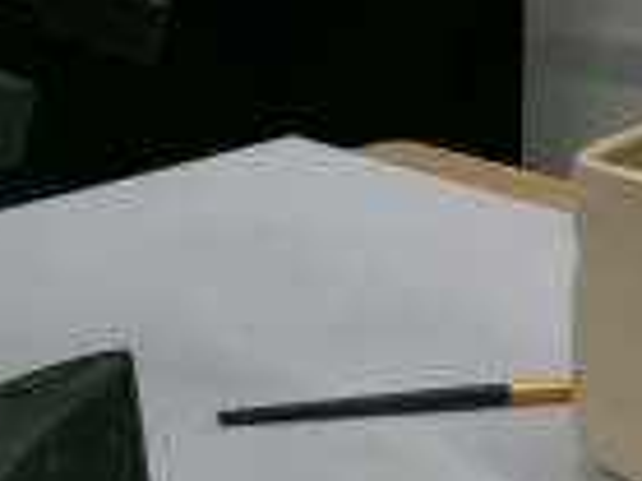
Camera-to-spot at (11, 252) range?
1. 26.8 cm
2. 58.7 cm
2
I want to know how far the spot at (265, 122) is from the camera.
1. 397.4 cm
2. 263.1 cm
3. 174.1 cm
3
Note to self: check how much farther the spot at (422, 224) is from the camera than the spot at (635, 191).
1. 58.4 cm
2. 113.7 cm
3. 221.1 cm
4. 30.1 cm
4
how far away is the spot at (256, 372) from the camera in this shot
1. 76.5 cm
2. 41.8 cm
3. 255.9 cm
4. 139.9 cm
2
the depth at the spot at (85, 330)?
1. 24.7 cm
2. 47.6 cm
2
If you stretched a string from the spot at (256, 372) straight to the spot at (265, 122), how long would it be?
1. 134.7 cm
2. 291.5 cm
1
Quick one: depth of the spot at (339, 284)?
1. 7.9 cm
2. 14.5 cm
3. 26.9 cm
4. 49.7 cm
4
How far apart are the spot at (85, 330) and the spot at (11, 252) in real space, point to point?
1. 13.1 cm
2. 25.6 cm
1
